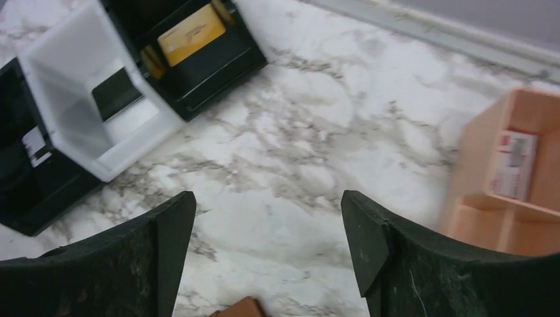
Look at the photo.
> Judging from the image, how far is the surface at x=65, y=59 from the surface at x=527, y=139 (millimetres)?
approx. 531 mm
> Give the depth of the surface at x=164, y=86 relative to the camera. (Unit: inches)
approx. 12.3 in
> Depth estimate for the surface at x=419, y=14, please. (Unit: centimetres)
approx. 32.2 cm
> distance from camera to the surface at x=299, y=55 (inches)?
approx. 13.7 in
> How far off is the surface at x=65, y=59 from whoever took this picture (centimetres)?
approx. 36.6 cm
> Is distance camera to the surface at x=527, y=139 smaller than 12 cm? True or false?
false
